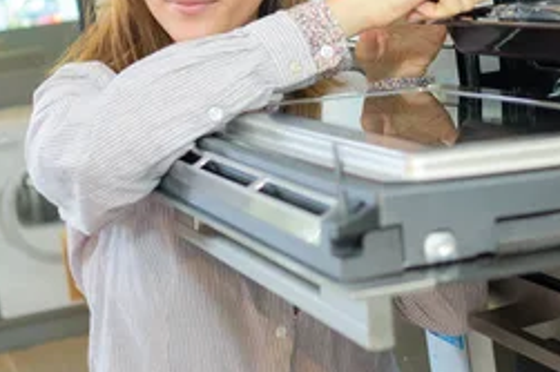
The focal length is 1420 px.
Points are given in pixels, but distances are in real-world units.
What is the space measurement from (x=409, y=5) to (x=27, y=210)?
3.97 meters

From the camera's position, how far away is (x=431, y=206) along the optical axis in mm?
697

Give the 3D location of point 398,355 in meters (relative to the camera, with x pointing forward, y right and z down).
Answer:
(1.67, 0.14, 0.20)

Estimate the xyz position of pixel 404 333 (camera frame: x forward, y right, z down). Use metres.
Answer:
(1.62, 0.14, 0.17)

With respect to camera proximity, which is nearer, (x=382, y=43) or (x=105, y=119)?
(x=105, y=119)

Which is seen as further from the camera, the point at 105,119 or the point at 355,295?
the point at 105,119

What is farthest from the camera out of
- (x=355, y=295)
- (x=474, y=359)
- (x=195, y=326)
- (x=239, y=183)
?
(x=474, y=359)

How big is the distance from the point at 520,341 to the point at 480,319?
7 cm

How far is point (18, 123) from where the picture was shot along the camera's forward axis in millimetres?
4986

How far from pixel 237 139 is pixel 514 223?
12.0 inches

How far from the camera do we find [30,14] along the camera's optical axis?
5327 mm

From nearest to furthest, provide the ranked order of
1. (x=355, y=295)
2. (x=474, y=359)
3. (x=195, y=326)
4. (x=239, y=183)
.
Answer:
(x=355, y=295) < (x=239, y=183) < (x=195, y=326) < (x=474, y=359)

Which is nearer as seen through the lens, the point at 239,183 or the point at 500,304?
the point at 239,183

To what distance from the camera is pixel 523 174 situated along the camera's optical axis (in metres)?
0.71

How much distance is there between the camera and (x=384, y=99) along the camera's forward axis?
3.64ft

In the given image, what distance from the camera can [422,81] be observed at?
127cm

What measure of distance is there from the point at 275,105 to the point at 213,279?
19cm

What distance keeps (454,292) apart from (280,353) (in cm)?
19

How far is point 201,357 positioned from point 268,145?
1.01 feet

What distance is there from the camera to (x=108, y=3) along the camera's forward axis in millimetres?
1367

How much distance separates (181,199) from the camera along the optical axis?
984 mm

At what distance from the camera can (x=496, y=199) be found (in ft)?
2.32

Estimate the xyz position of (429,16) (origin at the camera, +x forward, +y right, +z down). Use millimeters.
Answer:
(1099, 116, -132)
